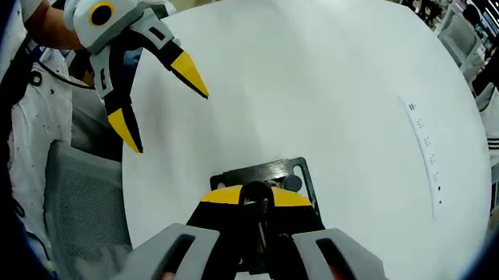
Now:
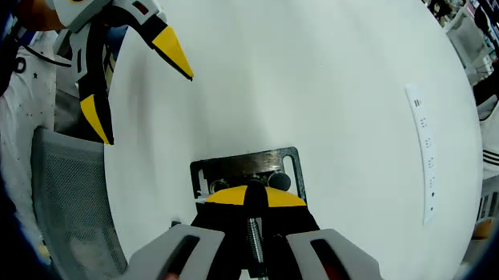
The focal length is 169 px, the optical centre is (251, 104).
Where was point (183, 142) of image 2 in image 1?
[201, 158]
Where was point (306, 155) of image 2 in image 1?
[313, 163]
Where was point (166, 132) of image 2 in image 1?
[184, 149]
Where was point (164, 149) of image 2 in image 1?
[183, 164]
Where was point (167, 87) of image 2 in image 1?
[183, 109]
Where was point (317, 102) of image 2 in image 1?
[319, 116]
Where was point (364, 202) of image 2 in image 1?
[372, 202]
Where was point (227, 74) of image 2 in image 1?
[238, 96]
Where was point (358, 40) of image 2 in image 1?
[352, 57]
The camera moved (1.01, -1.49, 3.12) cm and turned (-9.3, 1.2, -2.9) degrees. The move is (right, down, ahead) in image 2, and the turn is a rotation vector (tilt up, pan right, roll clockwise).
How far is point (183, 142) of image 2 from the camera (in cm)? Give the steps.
Same point in image 1: (201, 158)
Lens distortion: too large to triangulate
Depth by eye ≈ 21.8 cm
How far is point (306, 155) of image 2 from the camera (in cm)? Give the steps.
Same point in image 1: (313, 163)
Lens distortion: too large to triangulate
Depth by eye ≈ 20.7 cm
